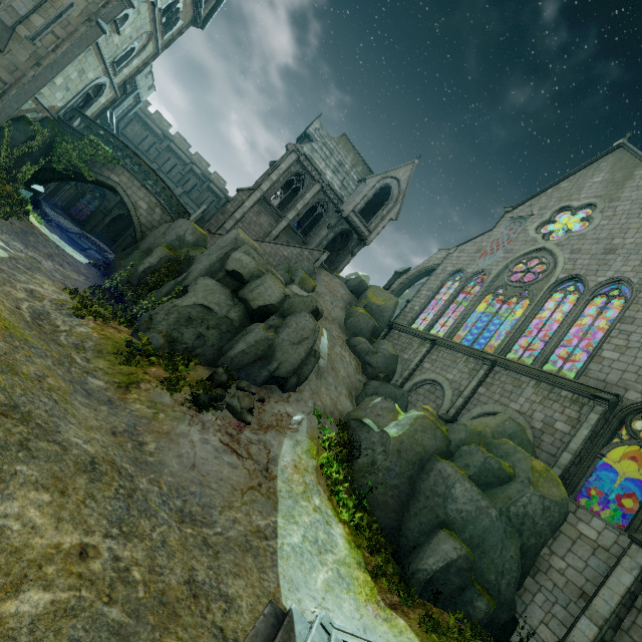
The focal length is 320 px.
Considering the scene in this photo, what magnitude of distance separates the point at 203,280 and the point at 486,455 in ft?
50.1

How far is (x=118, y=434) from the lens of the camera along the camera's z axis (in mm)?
8648

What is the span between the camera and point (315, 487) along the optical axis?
38.8 feet

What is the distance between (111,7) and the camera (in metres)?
17.3

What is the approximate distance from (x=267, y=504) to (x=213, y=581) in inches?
143

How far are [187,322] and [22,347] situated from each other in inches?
297

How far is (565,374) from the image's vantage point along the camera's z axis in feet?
115

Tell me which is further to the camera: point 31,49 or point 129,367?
point 31,49

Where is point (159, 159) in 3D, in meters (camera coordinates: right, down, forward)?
(-20.44, -20.44, 40.75)

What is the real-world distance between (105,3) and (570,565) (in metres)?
33.5

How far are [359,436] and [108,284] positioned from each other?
1757cm

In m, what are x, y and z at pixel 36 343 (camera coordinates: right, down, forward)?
(-8.27, 0.66, 9.34)

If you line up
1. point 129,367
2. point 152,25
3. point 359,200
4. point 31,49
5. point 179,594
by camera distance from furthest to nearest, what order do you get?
point 359,200 → point 152,25 → point 31,49 → point 129,367 → point 179,594

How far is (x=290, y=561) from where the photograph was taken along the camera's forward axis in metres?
8.34

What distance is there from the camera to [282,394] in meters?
15.0

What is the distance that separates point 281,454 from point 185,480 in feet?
13.1

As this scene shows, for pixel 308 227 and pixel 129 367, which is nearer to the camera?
pixel 129 367

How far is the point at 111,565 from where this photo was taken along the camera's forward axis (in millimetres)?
4996

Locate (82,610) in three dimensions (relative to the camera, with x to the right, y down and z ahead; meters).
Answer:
(-3.10, 3.76, 4.17)

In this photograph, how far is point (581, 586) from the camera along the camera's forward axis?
10805mm

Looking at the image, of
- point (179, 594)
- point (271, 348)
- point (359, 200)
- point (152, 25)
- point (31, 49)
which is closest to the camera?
point (179, 594)

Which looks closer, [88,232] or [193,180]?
[88,232]

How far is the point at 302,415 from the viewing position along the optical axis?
14539 mm
